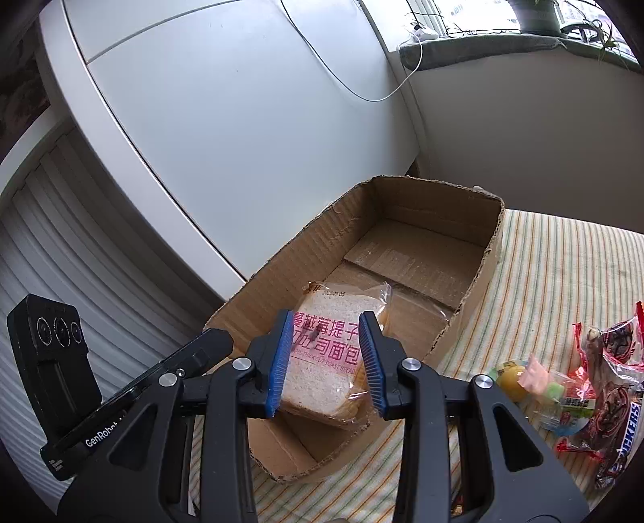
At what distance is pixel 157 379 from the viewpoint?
2.46 inches

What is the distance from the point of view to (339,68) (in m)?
0.387

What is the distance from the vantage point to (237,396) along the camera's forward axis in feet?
0.206

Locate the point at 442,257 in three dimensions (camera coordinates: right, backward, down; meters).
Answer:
(0.118, -0.228, 0.003)

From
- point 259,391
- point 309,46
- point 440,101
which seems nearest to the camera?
point 259,391

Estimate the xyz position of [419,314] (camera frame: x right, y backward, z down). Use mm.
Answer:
(82, -198, 52)

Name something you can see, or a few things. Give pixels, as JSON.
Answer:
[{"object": "striped cloth", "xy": [556, 258]}]

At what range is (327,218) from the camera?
269 millimetres

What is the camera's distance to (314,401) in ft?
0.477

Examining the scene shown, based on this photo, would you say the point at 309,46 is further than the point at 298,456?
Yes

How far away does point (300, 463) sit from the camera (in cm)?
12.6

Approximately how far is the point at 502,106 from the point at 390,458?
695mm

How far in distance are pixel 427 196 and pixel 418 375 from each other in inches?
8.13

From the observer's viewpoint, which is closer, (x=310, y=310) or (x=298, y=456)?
(x=298, y=456)

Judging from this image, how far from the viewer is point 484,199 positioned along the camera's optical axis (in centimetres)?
17.6

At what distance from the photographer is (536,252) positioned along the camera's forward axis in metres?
0.175

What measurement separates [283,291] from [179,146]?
207 millimetres
